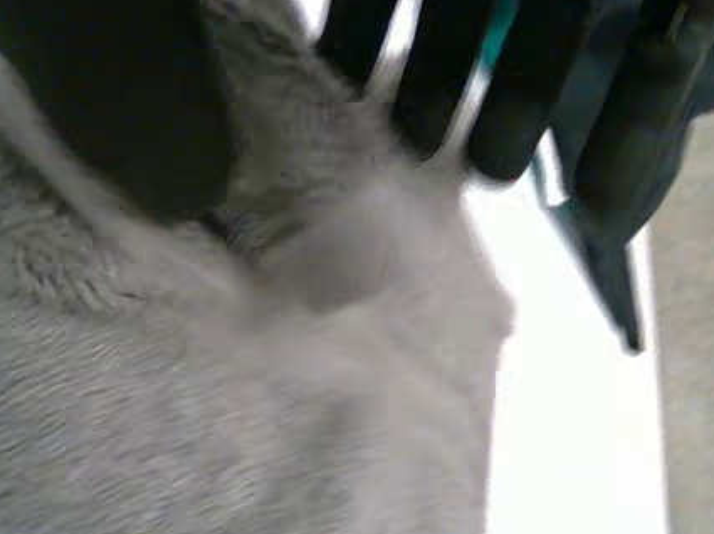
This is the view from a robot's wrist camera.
**Of the spot at (501, 151) and the spot at (504, 410), which sits deeper in the scene?**
the spot at (504, 410)

**Depth-wise, the spot at (343, 24) or the spot at (693, 145): which comes first?**
the spot at (343, 24)

**How far back from the lens is the spot at (662, 306) in mm?**
702 mm

**Which lies at the greater depth: the spot at (548, 172) or the spot at (689, 506)?**
the spot at (689, 506)

**How far apart, point to point, are the spot at (548, 172) and the spot at (343, 24) in mm?**
283 mm

